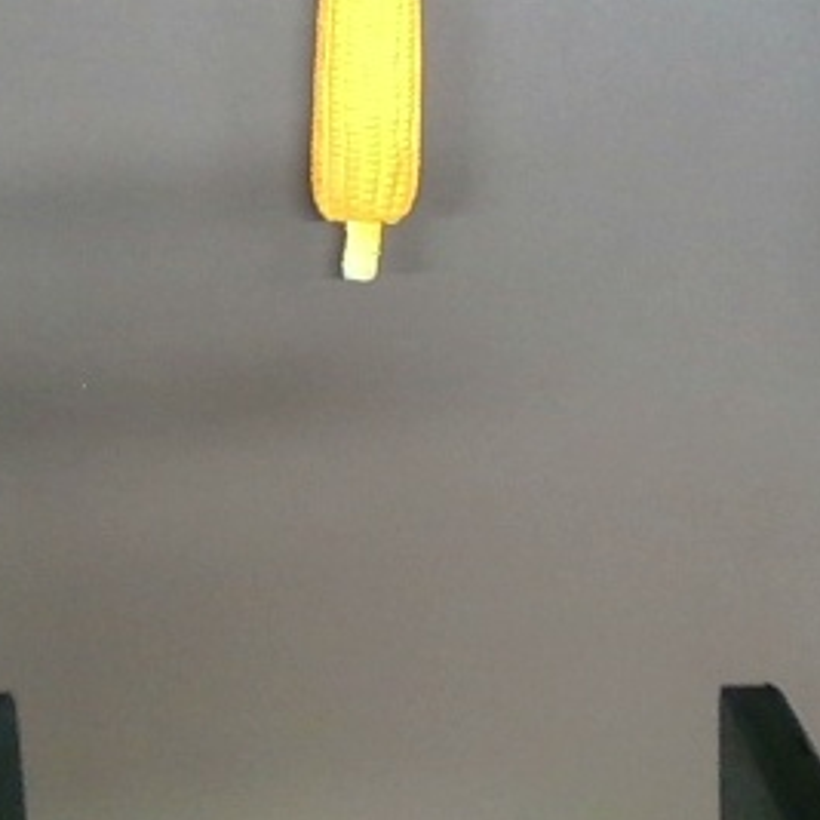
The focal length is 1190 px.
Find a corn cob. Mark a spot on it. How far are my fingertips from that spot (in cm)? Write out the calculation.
Where the fingertips would meet: pixel (374, 704), depth ≈ 16.4 cm
Corn cob: pixel (367, 47), depth ≈ 52.0 cm
Forward = object depth - fingertip depth = 52.0 - 16.4 = 35.6 cm
Right of the fingertips ≈ -2.7 cm
Down from the fingertips ≈ -15.8 cm
Straight-line distance = √(forward² + right² + down²) = √(35.6² + (-2.7)² + (-15.8)²) = 39.0 cm
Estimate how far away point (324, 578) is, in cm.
62.5
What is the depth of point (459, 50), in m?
0.56
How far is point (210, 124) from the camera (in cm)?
56.9
